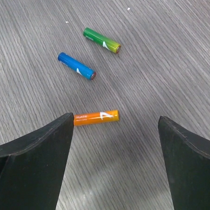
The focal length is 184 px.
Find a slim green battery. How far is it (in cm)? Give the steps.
Pixel: (102, 39)
Opposite edges: (83, 30), (119, 49)
Apparent size = sqrt((119 - 83)^2 + (49 - 30)^2) = 41 px
Real size: about 4.4 cm
Depth = focal length * real size / apparent size = 184 * 4.4 / 41 = 19.7 cm
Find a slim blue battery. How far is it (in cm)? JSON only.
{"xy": [76, 65], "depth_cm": 18.3}
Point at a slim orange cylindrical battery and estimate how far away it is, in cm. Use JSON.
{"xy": [96, 117], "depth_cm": 16.7}
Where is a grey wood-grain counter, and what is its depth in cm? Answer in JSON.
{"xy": [193, 55], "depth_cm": 18.8}
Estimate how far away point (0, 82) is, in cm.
19.5
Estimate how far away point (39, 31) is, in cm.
21.0
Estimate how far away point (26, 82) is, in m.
0.193
